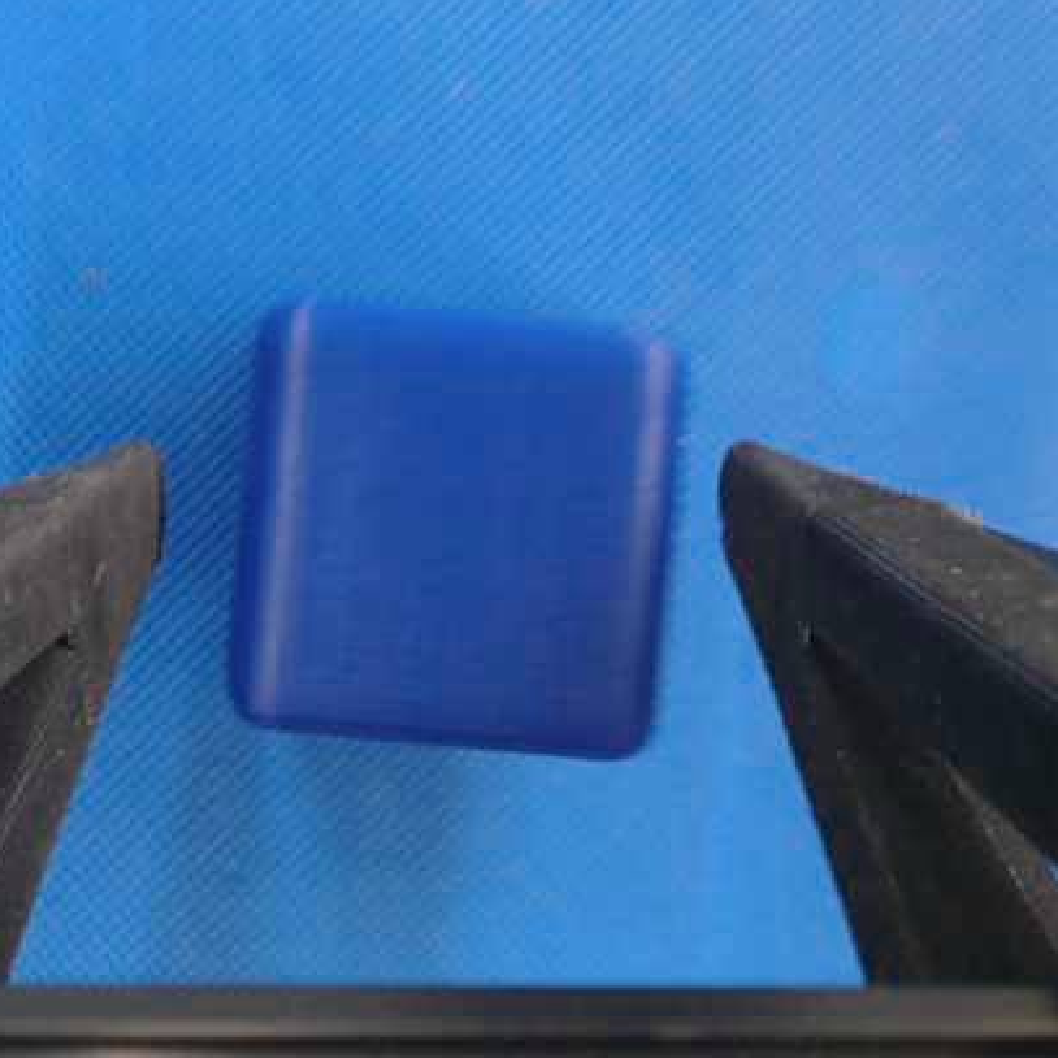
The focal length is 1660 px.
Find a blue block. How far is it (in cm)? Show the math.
Pixel: (461, 479)
Opposite edges: (436, 740), (473, 318)
Apparent size = √((473 − 436)² + (740 − 318)²) = 424 px
Actual size ≈ 3.7 cm
Distance = focal length × actual size ÷ apparent size = 1660 × 3.7 ÷ 424 = 14.5 cm
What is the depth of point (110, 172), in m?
0.179
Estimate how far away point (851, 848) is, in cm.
12.9
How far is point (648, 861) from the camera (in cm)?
18.4
